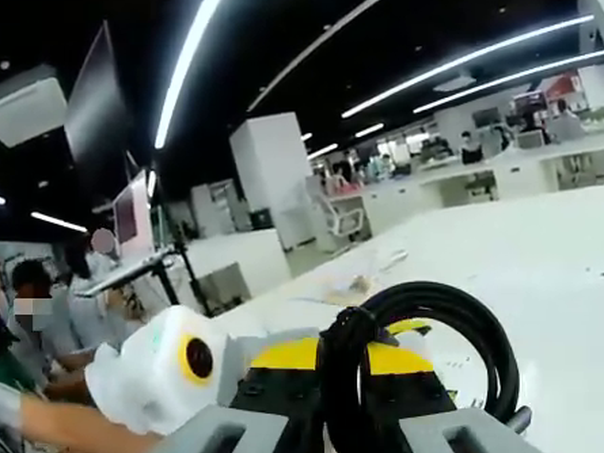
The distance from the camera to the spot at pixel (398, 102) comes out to 4.9m.
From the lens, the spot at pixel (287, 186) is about 4.8m away.
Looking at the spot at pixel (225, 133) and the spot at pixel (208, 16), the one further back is the spot at pixel (225, 133).
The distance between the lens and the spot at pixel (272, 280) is 2.3m.
